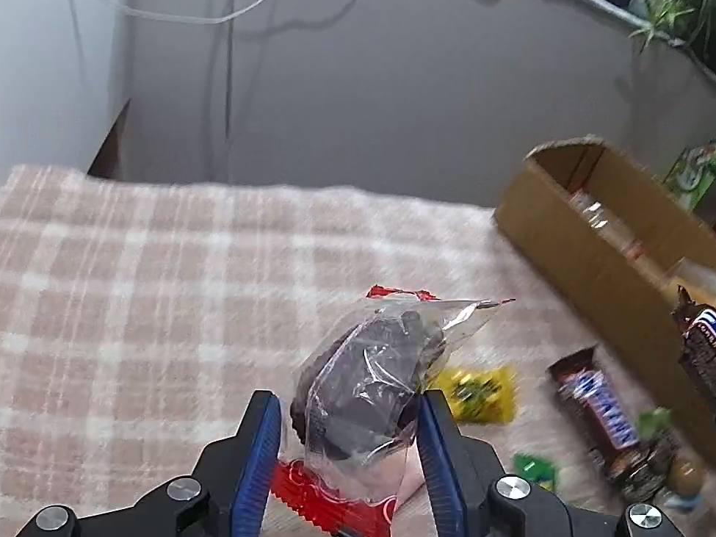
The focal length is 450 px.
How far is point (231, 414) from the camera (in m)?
0.177
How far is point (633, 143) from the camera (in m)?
0.749
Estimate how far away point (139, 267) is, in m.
0.213
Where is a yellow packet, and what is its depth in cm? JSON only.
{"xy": [476, 396], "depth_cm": 20.2}
